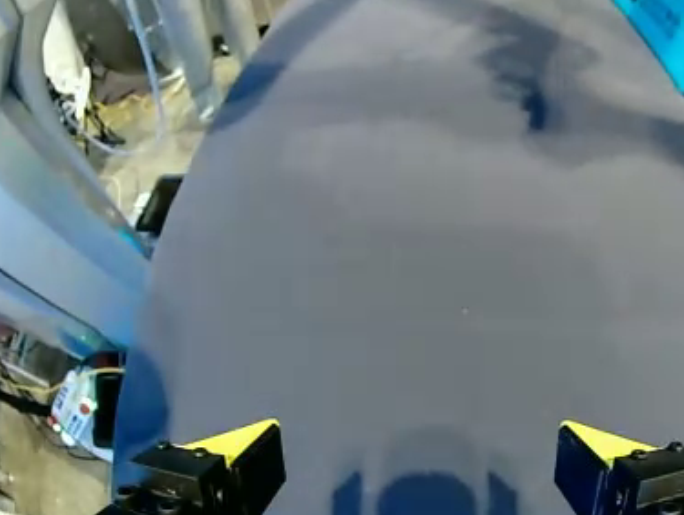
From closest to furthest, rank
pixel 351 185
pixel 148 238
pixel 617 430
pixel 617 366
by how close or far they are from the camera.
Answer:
pixel 617 430
pixel 617 366
pixel 351 185
pixel 148 238

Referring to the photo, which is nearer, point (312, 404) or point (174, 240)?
point (312, 404)

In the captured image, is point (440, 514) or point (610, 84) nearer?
point (440, 514)

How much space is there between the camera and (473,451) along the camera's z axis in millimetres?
224

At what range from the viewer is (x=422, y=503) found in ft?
0.71

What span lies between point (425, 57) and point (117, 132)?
2.34 meters

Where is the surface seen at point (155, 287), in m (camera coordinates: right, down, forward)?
(-0.191, 0.026, 0.357)

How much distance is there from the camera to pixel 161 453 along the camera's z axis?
7.9cm

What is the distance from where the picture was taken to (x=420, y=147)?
365 mm

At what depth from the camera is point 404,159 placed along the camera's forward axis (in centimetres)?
36.1

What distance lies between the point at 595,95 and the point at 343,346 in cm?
40.9

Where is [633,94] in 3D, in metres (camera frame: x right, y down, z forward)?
(0.357, -0.224, 0.354)

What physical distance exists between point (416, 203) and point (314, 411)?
194 mm

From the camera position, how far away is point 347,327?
0.952 feet

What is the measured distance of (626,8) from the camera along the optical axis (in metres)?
0.45

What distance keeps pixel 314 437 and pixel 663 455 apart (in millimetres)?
235

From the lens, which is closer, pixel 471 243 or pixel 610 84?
pixel 471 243

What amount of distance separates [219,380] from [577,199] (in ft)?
1.15

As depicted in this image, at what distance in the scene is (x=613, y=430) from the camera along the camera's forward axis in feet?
0.66

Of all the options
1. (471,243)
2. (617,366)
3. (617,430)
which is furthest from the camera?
(471,243)

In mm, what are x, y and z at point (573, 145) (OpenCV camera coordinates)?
(231, -122, 330)

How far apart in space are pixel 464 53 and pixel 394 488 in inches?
19.42

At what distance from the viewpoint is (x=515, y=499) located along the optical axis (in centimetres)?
20.0
